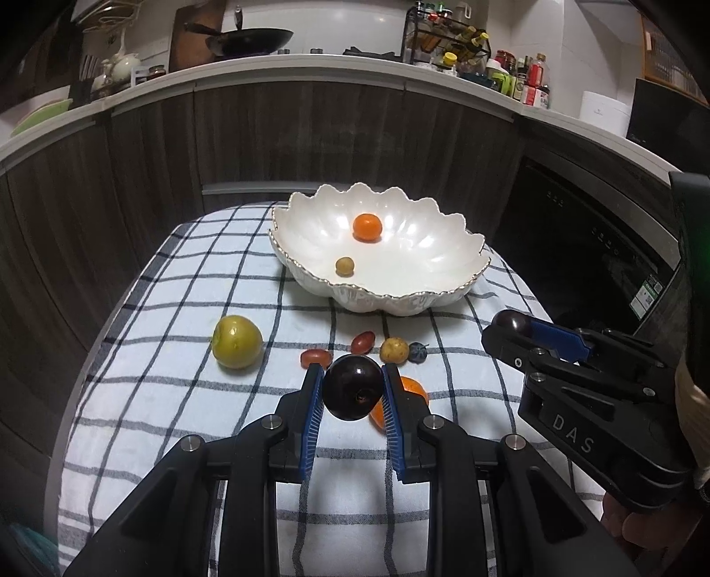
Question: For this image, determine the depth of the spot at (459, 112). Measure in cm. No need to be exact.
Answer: about 59cm

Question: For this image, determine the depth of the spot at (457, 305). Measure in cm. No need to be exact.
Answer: about 33cm

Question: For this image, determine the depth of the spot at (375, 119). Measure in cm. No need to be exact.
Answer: about 62cm

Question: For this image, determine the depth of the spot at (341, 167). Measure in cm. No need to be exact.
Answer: about 72cm

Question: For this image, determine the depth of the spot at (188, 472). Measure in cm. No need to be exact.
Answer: about 5cm

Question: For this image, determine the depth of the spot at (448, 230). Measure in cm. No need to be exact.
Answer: about 39cm

